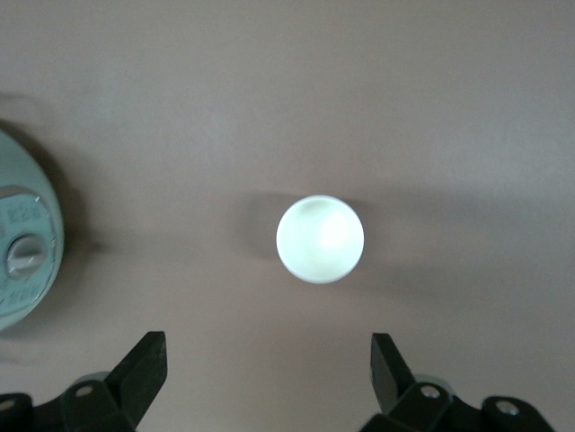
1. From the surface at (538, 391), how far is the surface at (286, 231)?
roughly 37.0cm
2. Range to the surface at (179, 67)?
roughly 36.7cm
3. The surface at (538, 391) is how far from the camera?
roughly 41.1cm
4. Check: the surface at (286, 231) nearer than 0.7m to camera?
yes
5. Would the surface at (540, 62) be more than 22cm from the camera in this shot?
yes
